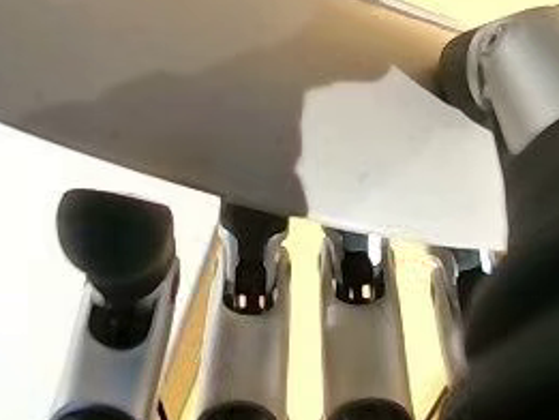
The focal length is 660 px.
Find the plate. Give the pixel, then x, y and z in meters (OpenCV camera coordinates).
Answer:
[46,18], at (-0.037, -0.031, 0.104)

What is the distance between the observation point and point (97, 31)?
0.344 ft

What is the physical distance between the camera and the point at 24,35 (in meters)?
0.105

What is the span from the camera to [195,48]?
0.106 meters

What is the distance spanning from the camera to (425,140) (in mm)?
110

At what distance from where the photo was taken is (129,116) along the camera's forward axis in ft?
0.354

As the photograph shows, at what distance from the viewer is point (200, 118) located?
0.108 m
